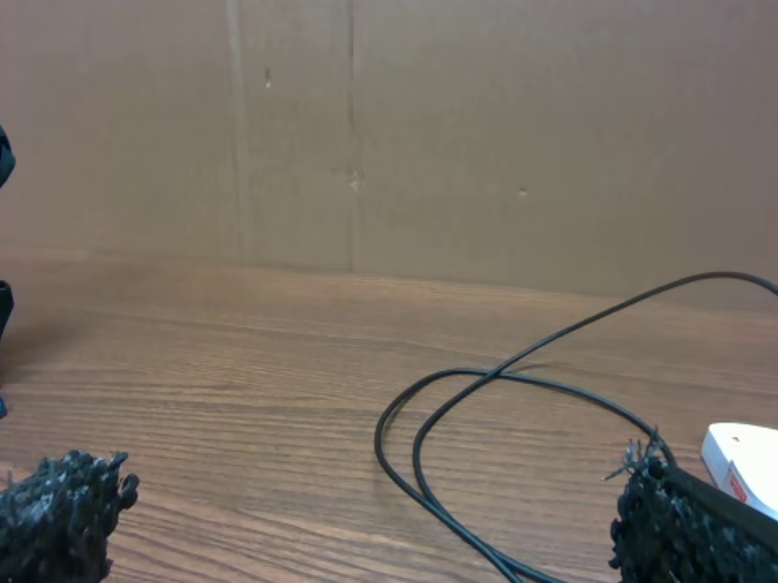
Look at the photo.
How far should I advance the hand so its fingertips are level with the white adapter located at [765, 467] in inches? Use a full sentence.
=> The approach depth from the fingertips to the white adapter located at [765, 467] is about 5.9 in.
Give the lateral move that would center the gripper on the white adapter located at [765, 467]. Measure in inches. Use a full sentence.
=> The lateral offset of the white adapter located at [765, 467] from the gripper fingertips is 8.5 in to the right.
